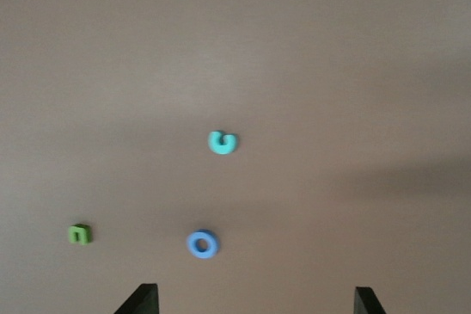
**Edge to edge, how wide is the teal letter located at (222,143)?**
2.9 cm

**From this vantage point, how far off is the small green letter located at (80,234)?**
39.7 cm

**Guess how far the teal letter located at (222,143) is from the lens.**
33.3 cm

